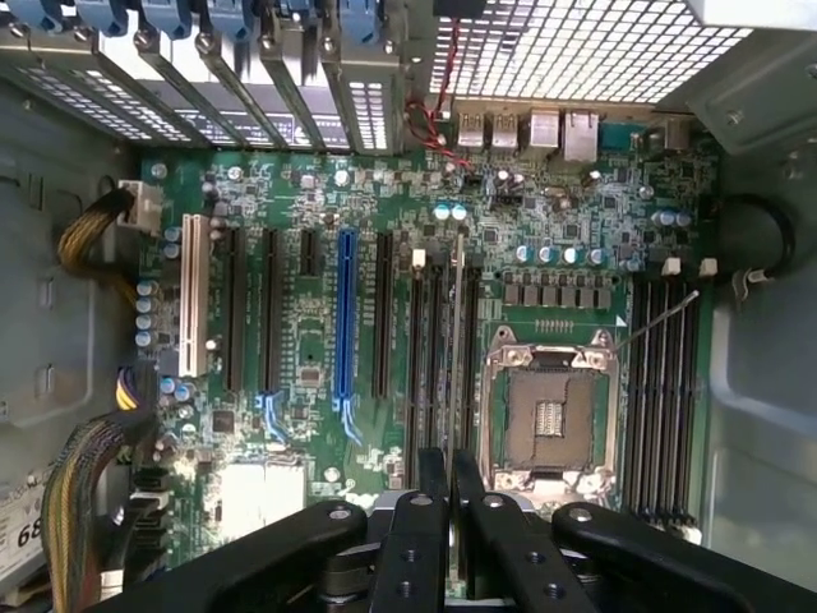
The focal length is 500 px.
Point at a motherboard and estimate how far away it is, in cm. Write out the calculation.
Position in the image: (350, 313)
Endpoints: (139, 359), (708, 325)
Apparent span = sqrt((708 - 139)^2 + (359 - 325)^2) = 570 px
True span: about 31.9 cm
Depth = focal length * true span / apparent span = 500 * 31.9 / 570 = 28.0 cm
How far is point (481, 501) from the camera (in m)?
0.111
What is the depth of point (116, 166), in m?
0.264
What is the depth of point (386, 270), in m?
0.269
